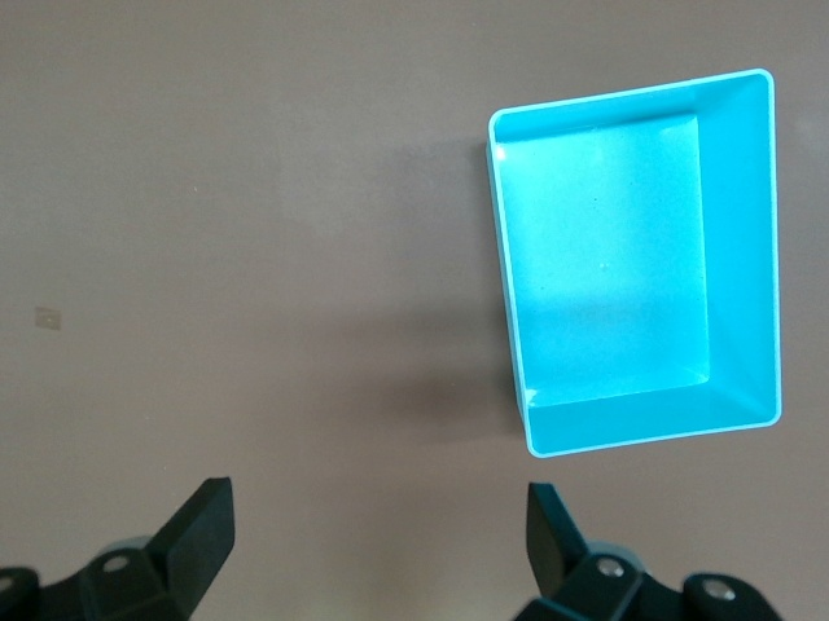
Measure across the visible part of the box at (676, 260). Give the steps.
Physical span ≈ 24.4 cm
Opposite edges: (503, 282), (777, 248)
Span in the image = √((777 − 503)² + (282 − 248)²) = 276 px
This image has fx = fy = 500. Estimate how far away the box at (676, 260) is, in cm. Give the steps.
Depth = focal length × physical span ÷ span in the image = 500 × 24.4 ÷ 276 = 44.2 cm
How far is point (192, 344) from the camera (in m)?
0.568
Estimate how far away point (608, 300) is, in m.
0.551
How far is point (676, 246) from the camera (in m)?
0.539
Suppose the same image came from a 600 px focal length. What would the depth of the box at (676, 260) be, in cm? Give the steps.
Depth = focal length × physical span ÷ span in the image = 600 × 24.4 ÷ 276 = 53.0 cm
